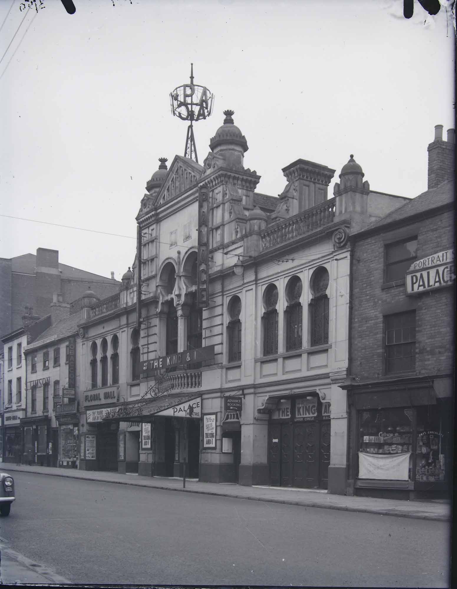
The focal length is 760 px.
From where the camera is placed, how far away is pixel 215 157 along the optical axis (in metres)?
33.4

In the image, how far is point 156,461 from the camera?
36.8 m

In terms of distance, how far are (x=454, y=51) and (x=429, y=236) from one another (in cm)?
1413

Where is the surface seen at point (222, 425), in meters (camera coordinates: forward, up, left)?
(31.17, -5.40, 0.24)

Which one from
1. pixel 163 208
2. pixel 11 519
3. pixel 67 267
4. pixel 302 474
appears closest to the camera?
pixel 11 519

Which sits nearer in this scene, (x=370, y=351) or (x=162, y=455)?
(x=370, y=351)

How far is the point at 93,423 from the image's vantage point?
44.2 meters

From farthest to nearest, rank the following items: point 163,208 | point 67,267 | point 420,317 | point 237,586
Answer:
point 67,267 > point 163,208 > point 420,317 > point 237,586

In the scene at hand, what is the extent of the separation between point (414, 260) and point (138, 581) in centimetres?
1566

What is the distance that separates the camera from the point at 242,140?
33594 millimetres

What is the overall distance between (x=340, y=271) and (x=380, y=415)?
16.6 feet

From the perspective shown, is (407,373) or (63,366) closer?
(407,373)

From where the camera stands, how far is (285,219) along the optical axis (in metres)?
29.9

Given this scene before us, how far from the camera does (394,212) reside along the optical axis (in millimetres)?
24531

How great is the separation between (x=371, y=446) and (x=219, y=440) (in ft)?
30.8

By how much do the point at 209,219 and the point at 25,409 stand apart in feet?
98.0

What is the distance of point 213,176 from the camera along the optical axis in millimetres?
33406

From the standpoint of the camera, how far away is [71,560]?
10.5m

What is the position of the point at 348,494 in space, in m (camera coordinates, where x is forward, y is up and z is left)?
(23.53, -6.22, -3.72)

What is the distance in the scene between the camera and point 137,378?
40.2 meters

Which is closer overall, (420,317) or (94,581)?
(94,581)

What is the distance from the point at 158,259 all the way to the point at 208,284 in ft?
21.0

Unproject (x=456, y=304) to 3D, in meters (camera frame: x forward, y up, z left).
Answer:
(7.76, -0.11, -2.33)
